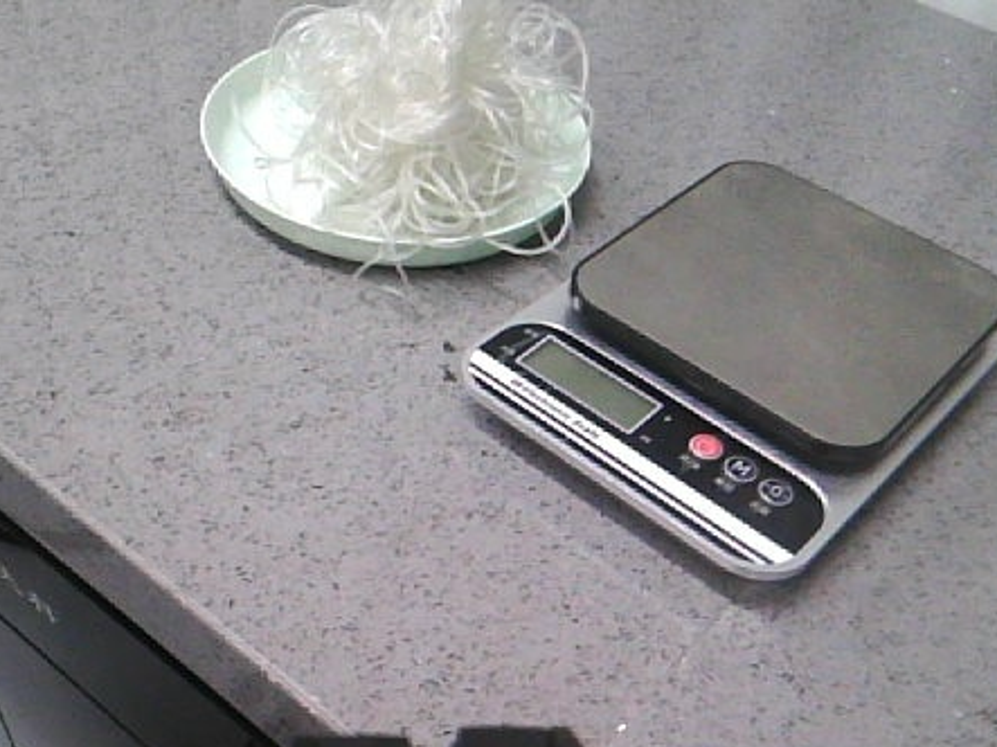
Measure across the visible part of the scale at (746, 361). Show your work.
True size ~ 14.1 cm
Edges: (623, 235), (888, 476)
Apparent size = sqrt((888 - 623)**2 + (476 - 235)**2) = 358 px
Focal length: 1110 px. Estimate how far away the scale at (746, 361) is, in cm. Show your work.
Depth = focal length * true size / apparent size = 1110 * 14.1 / 358 = 43.7 cm
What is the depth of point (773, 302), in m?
0.434
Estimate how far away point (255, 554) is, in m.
0.380
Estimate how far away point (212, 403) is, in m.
0.425
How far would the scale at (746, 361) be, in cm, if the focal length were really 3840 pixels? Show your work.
Depth = focal length * true size / apparent size = 3840 * 14.1 / 358 = 151.2 cm
